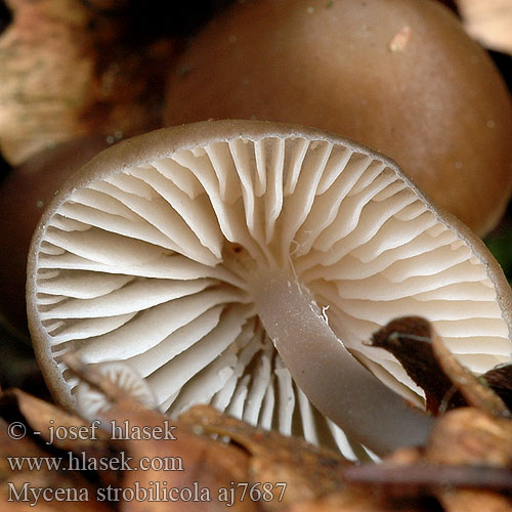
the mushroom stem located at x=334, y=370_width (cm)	0.3
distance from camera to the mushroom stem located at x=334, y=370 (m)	0.052
